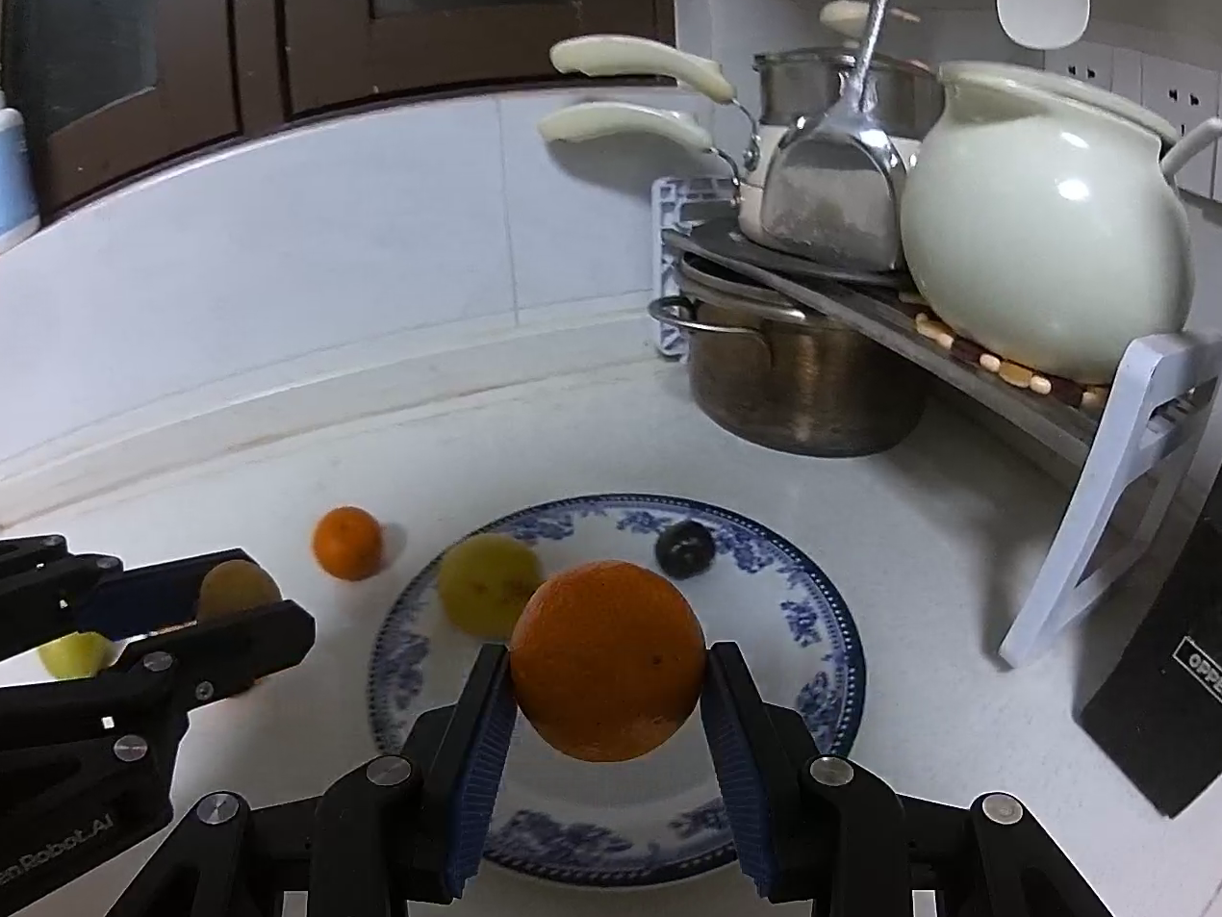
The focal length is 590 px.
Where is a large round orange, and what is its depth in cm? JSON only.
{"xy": [607, 651], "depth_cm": 9.7}
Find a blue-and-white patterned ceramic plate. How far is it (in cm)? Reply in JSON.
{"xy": [645, 821], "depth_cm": 18.8}
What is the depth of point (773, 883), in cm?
6.1
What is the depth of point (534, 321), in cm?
48.5
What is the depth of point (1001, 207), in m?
0.171
